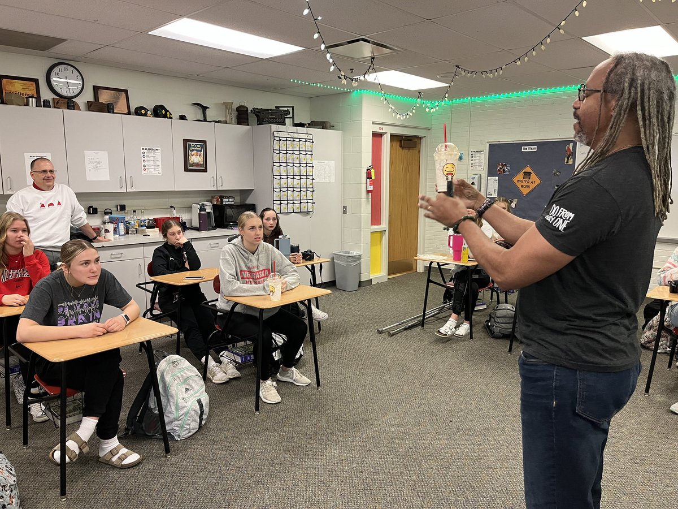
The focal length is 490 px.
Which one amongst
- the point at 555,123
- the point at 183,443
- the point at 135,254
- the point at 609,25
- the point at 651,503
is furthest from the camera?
the point at 555,123

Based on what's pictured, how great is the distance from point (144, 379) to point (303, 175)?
3386 millimetres

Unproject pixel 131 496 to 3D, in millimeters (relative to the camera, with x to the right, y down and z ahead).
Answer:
(-983, 1144, 2301)

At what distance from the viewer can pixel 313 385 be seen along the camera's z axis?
3553mm

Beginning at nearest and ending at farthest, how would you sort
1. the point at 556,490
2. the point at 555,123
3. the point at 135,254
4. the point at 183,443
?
the point at 556,490
the point at 183,443
the point at 135,254
the point at 555,123

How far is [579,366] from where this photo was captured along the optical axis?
1223 millimetres

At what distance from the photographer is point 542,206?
687 centimetres

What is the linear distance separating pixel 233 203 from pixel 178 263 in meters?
2.08

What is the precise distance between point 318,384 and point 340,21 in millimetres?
2665

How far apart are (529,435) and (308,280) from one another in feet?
16.7

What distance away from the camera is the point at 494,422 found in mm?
3051

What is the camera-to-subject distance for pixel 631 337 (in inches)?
50.4

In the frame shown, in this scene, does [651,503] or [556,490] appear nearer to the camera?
[556,490]

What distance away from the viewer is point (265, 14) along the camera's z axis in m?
3.45

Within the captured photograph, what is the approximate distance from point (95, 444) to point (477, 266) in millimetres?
3518

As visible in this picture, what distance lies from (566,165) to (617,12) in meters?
3.51

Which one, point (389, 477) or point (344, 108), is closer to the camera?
point (389, 477)

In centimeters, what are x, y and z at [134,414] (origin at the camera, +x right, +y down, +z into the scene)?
(-117, 92, 278)

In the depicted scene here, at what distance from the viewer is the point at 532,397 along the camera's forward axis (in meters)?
1.30

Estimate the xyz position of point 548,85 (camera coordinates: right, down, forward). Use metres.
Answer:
(2.67, -2.15, 6.18)

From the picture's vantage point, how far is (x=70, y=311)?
2.52 metres

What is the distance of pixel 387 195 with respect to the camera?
7.24 meters
